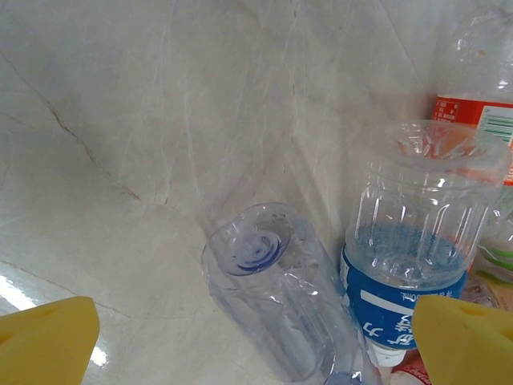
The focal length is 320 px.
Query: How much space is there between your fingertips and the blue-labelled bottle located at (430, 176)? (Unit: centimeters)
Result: 9.8 cm
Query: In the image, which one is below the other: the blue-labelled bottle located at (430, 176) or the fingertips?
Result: the fingertips
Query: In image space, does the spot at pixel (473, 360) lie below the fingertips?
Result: yes
